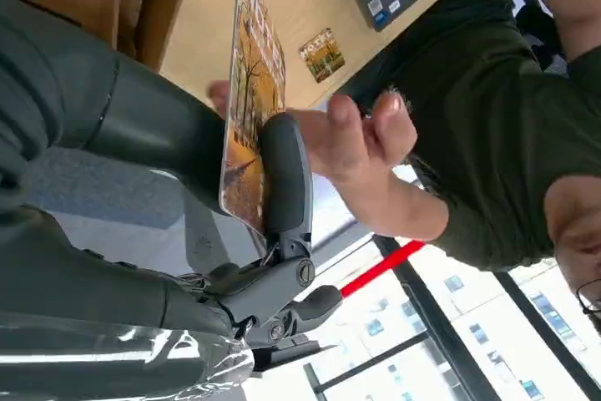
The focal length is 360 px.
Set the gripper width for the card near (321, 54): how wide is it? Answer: 0.052 meters.
